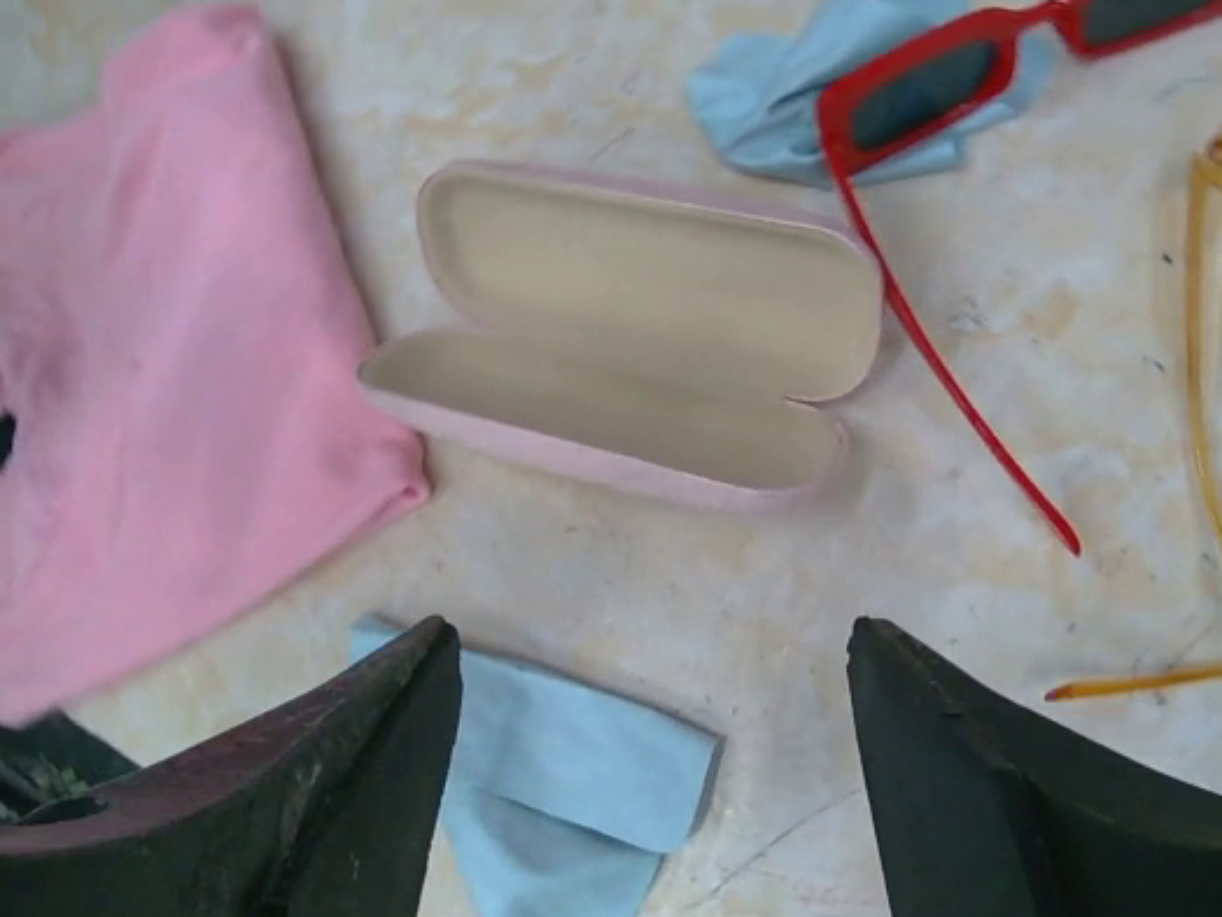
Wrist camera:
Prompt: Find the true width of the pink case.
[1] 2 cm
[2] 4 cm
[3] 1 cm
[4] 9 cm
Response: 4

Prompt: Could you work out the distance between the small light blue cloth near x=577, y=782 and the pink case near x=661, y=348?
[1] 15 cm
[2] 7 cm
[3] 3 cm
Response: 1

